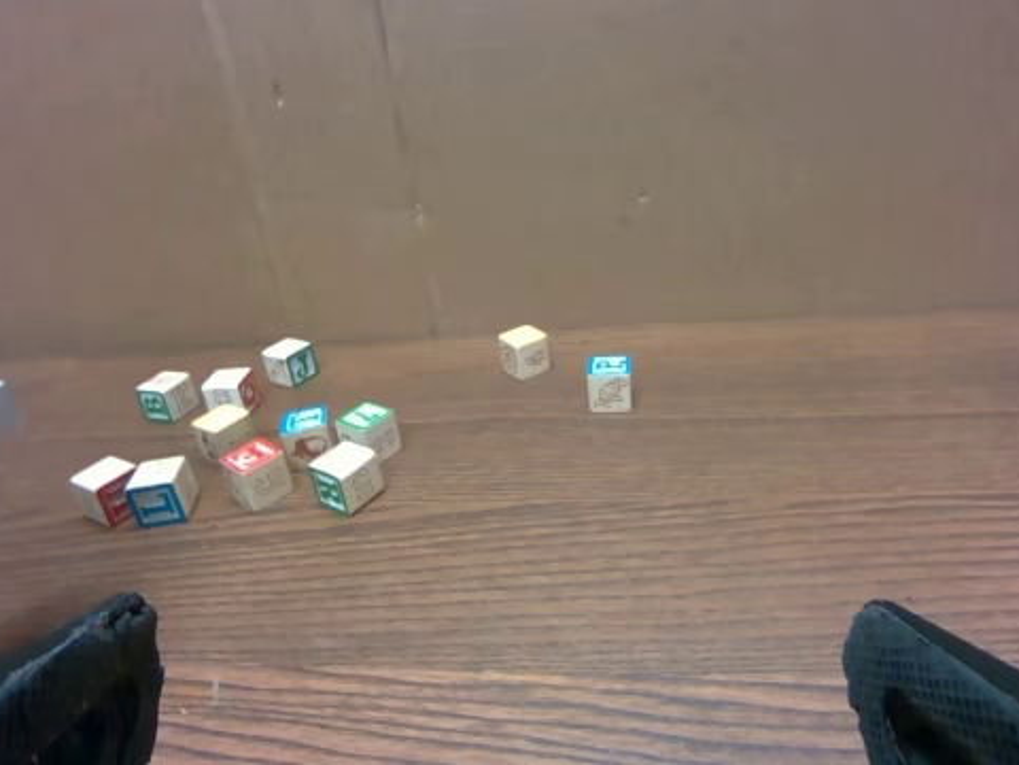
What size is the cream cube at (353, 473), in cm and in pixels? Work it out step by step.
True span: about 4.4 cm
Opposite edges: (316, 497), (378, 459)
Span in pixels = sqrt((378 - 316)^2 + (497 - 459)^2) = 73 px
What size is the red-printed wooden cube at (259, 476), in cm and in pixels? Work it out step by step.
True span: about 4.2 cm
Opposite edges: (246, 442), (270, 503)
Span in pixels = sqrt((270 - 246)^2 + (503 - 442)^2) = 66 px
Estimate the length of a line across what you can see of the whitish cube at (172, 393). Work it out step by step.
True span: about 4.5 cm
Opposite edges: (142, 409), (191, 384)
Span in pixels = sqrt((191 - 142)^2 + (409 - 384)^2) = 55 px
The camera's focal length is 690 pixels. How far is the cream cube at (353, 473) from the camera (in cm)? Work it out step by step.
Depth = focal length * true span / span in pixels = 690 * 4.4 / 73 = 41.6 cm
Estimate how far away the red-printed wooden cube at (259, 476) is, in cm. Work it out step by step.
Depth = focal length * true span / span in pixels = 690 * 4.2 / 66 = 43.9 cm
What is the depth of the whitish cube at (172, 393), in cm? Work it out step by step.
Depth = focal length * true span / span in pixels = 690 * 4.5 / 55 = 56.5 cm
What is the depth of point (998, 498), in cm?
36.2
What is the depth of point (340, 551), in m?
0.387
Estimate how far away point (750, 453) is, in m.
0.423
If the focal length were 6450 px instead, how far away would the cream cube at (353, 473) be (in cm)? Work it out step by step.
Depth = focal length * true span / span in pixels = 6450 * 4.4 / 73 = 388.8 cm
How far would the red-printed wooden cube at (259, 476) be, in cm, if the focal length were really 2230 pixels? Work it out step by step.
Depth = focal length * true span / span in pixels = 2230 * 4.2 / 66 = 141.9 cm
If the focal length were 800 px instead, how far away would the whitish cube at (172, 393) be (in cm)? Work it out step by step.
Depth = focal length * true span / span in pixels = 800 * 4.5 / 55 = 65.5 cm
